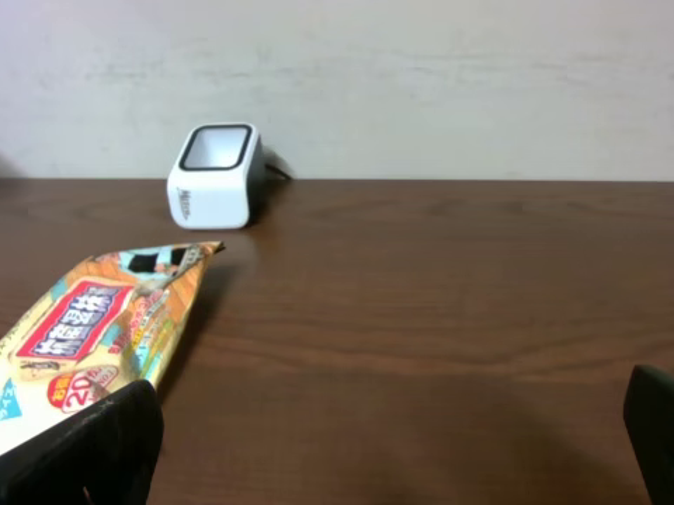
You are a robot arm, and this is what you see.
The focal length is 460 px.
what's the forward distance to the packet from the fingertips along the gripper's axis Answer: 18 cm.
Which way, and how far, should the hand shift sideways to be centered on the packet? Answer: Left: 19 cm.
